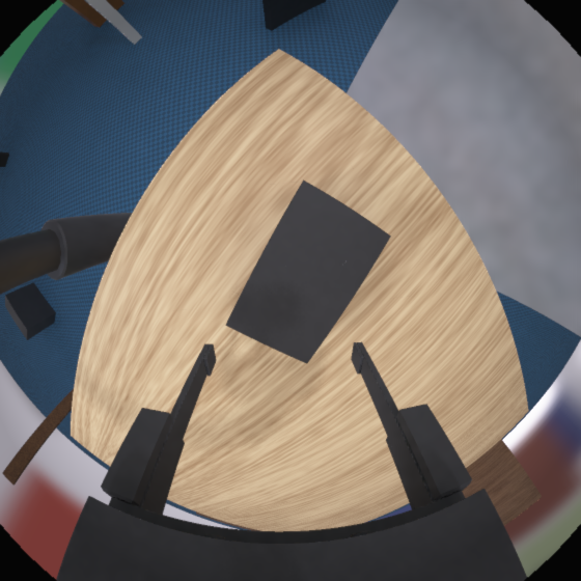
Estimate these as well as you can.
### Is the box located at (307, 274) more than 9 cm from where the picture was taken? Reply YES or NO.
YES.

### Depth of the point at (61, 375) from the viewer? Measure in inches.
About 56.7 in.

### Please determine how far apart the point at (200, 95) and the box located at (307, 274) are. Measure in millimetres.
About 1310 mm.

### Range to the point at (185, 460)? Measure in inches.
About 14.0 in.

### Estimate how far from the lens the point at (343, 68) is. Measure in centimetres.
About 81.5 cm.

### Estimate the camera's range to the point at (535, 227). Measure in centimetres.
About 35.3 cm.

